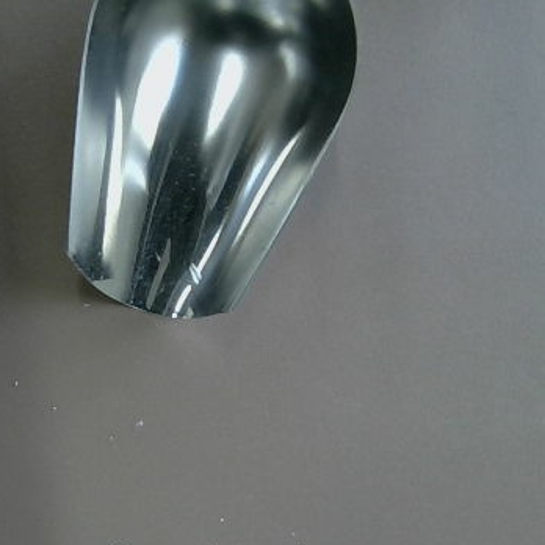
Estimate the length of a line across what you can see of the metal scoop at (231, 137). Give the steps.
Physical span ≈ 9.2 cm
Edges: (78, 126), (324, 145)
Span in the image = √((324 − 78)² + (145 − 126)²) = 247 px
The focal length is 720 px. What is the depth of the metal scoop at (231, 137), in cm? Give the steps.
Depth = focal length × physical span ÷ span in the image = 720 × 9.2 ÷ 247 = 26.8 cm
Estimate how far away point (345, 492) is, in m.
0.310
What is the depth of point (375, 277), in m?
0.304
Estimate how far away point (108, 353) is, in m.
0.301
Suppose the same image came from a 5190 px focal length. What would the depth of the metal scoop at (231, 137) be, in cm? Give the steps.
Depth = focal length × physical span ÷ span in the image = 5190 × 9.2 ÷ 247 = 193.3 cm
